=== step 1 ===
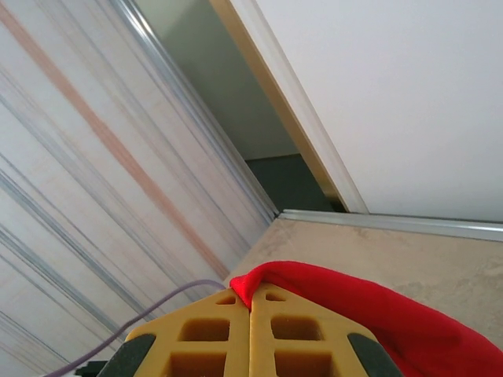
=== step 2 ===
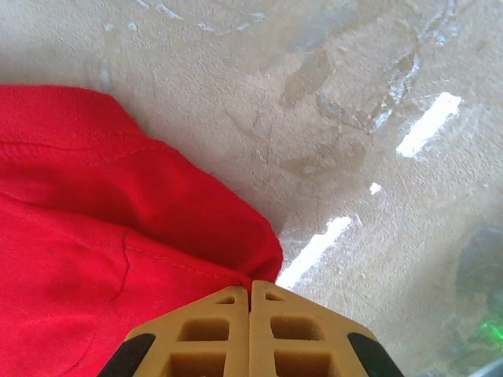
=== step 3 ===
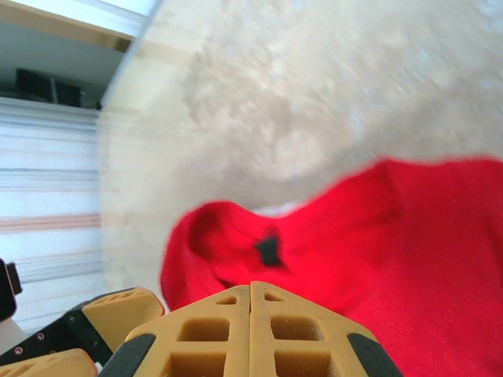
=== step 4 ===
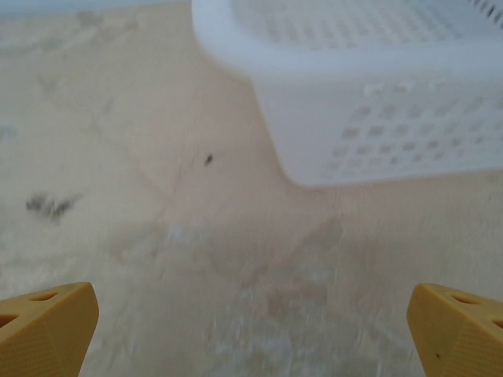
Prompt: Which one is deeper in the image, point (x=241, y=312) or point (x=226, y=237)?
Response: Point (x=226, y=237)

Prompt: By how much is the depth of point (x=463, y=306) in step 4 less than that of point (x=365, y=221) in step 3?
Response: 64 millimeters

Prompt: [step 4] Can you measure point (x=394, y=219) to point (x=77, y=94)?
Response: Approx. 251 millimeters

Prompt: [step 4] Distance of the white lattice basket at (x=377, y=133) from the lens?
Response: Approx. 124 millimeters

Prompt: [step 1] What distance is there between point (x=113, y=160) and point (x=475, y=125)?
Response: Approx. 762 millimeters

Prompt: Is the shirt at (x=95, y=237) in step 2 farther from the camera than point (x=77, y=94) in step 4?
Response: No

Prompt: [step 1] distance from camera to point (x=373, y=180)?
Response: Approx. 756 millimeters

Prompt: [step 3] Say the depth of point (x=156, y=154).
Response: Approx. 409 millimeters

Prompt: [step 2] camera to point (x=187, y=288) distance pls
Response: Approx. 110 millimeters

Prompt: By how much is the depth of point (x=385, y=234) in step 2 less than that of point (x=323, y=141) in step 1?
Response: 670 millimeters

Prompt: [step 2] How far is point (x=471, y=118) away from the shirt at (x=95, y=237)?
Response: Approx. 125 millimeters

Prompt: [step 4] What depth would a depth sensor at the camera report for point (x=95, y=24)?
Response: Approx. 322 millimeters

